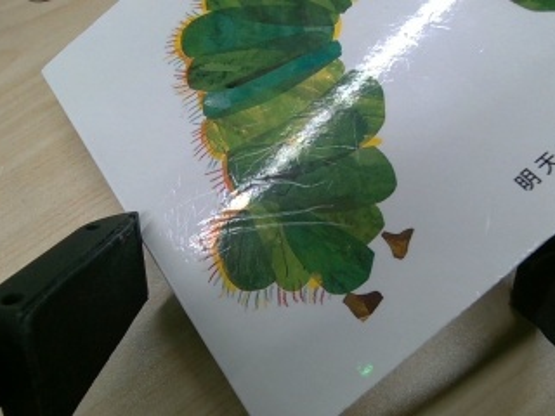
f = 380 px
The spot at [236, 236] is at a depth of 8 centimeters.
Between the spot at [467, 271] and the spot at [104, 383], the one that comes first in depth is the spot at [467, 271].
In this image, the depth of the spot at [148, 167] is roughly 9 centimeters.
